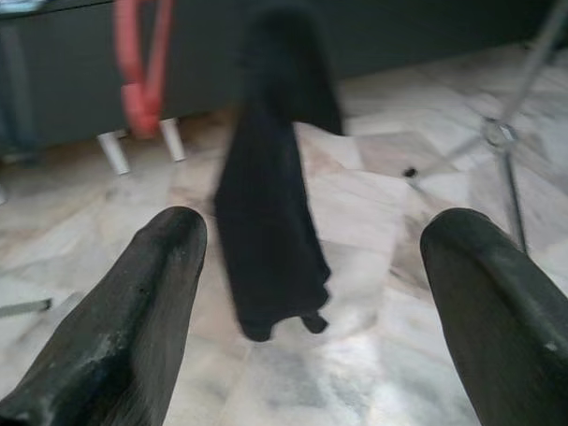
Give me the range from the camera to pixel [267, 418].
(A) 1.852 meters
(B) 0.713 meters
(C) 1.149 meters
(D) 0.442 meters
B
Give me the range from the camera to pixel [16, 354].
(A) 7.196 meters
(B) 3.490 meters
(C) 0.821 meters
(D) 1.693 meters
C
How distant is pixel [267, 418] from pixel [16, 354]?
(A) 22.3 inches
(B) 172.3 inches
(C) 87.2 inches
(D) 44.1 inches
A
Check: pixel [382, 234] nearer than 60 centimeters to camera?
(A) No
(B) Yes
A
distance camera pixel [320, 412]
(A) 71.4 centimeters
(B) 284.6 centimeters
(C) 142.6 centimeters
A
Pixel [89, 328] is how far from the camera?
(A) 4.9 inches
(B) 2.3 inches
B
